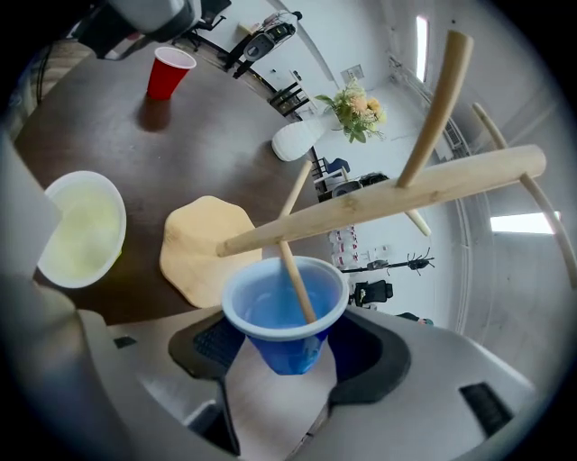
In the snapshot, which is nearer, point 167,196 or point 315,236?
point 167,196

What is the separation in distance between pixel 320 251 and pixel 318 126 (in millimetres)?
378

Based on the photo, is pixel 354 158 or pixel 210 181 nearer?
pixel 210 181

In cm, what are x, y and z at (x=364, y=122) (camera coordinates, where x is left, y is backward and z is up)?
(-17.8, -23.8, 26.5)

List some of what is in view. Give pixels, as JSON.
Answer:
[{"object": "blue cup", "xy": [284, 316]}]

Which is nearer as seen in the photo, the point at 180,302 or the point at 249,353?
the point at 180,302

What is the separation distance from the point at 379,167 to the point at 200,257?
340.6 cm

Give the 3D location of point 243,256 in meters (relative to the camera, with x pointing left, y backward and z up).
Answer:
(0.067, -0.197, -0.032)

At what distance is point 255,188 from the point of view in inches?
10.51

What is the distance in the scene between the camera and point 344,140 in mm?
2740

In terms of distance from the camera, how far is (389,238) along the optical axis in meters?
2.421

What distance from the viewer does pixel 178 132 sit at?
0.479 ft

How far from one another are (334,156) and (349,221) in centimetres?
360.5

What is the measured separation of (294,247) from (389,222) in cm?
293.4

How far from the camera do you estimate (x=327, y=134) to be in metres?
2.943

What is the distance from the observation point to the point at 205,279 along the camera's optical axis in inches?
5.64

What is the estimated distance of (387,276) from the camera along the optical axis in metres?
2.427

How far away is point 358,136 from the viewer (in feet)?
0.909
